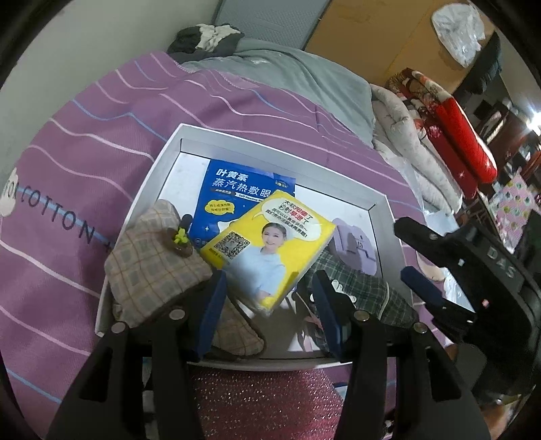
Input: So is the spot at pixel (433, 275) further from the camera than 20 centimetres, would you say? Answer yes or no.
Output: Yes.
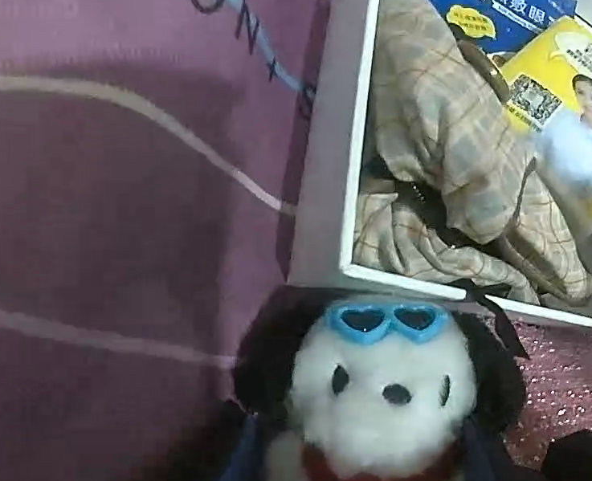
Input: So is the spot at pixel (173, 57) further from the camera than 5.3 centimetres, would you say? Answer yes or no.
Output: Yes.
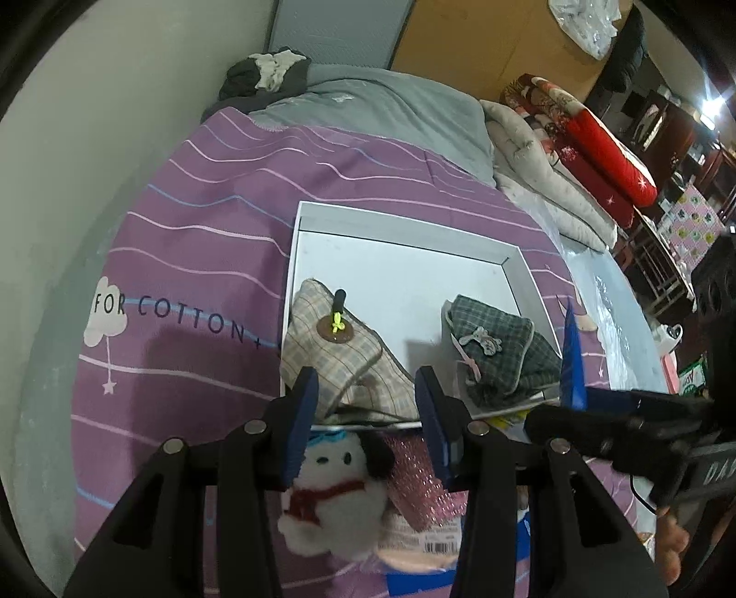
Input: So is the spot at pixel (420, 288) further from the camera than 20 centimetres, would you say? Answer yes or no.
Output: Yes.
